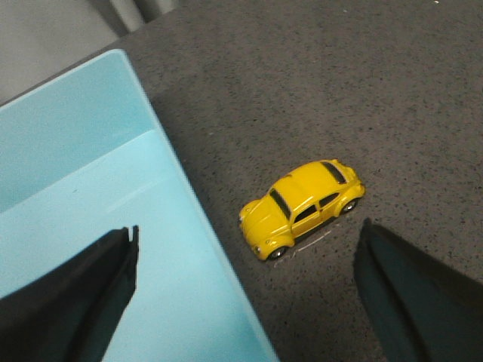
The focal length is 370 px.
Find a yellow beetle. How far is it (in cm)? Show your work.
Position in the image: (321, 190)
Edges: (246, 240), (352, 170)
Span in pixels = √((352 - 246)² + (240 - 170)²) = 127 px
Actual span ≈ 10.4 cm
Distance = focal length × actual span / span in pixels = 370 × 10.4 / 127 = 30.3 cm
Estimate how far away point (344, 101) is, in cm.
37.9
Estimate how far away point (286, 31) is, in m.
0.466
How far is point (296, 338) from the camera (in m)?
0.267
